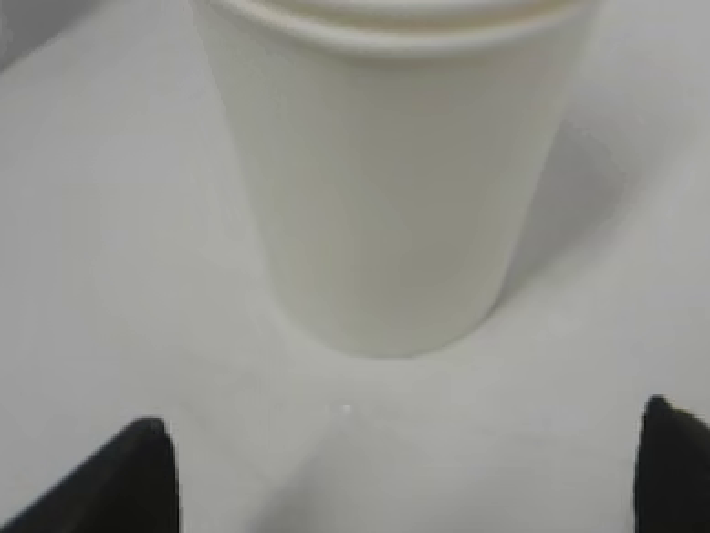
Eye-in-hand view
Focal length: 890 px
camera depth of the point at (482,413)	178 mm.
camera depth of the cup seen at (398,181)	145 mm.
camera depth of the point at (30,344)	191 mm.
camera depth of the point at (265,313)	196 mm.
